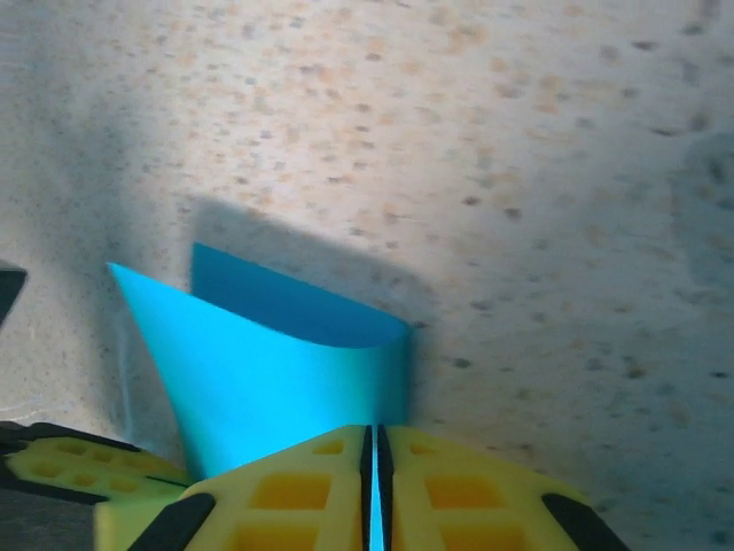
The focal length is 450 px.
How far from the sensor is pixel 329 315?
0.371 ft

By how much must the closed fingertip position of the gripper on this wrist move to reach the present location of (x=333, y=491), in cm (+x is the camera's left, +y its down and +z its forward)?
(0.6, -0.4, -2.9)

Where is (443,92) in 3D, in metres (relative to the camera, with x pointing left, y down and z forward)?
(-0.014, -0.036, 0.086)

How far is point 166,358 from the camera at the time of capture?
0.554ft

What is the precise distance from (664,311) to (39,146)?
288 mm

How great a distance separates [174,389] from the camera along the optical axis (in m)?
0.168

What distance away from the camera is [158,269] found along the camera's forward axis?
168 millimetres

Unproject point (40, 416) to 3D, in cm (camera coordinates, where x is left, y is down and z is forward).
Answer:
(22.1, 9.1, 29.9)

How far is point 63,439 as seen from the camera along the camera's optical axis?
16.6 centimetres

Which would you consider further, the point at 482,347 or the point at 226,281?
the point at 226,281

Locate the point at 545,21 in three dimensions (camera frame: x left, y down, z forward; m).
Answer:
(-0.029, -0.043, 0.073)

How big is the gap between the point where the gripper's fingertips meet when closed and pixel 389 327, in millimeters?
26

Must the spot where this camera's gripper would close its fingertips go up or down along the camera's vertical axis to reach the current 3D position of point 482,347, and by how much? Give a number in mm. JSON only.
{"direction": "up", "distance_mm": 22}

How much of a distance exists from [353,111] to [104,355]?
0.181 meters

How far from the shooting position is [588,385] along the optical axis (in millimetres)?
76

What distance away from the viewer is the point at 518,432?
0.085 m

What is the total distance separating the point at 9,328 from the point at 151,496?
0.261 meters

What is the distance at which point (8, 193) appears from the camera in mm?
284

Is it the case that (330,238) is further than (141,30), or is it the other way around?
(141,30)

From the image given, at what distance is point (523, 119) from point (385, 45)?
0.035 m

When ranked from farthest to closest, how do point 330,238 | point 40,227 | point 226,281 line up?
point 40,227 > point 226,281 > point 330,238

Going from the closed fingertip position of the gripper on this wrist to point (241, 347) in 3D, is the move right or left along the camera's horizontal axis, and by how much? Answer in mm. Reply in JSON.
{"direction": "left", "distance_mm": 39}

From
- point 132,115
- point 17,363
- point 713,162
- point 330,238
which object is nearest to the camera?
point 713,162

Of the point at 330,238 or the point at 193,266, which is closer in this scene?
the point at 330,238

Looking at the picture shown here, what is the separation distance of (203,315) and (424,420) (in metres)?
0.081

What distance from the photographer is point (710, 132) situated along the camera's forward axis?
62 mm

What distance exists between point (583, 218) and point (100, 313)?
21.3cm
